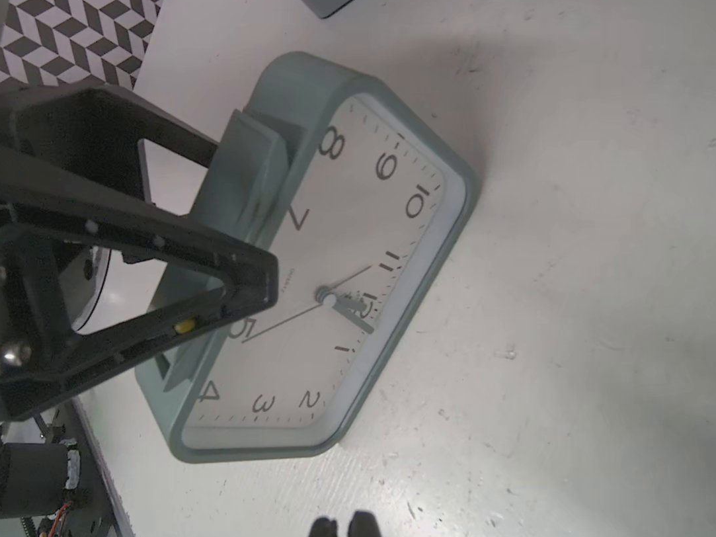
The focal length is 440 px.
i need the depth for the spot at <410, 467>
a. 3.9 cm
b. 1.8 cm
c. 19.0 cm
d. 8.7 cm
c.
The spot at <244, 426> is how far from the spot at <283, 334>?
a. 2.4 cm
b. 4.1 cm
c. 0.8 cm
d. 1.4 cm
b.
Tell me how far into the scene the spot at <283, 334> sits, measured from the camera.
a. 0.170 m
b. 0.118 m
a.
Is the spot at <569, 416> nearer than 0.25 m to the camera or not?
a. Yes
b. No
a.
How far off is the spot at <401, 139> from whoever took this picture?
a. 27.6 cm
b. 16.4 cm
b.
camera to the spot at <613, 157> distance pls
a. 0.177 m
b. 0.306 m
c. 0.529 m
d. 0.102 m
a.
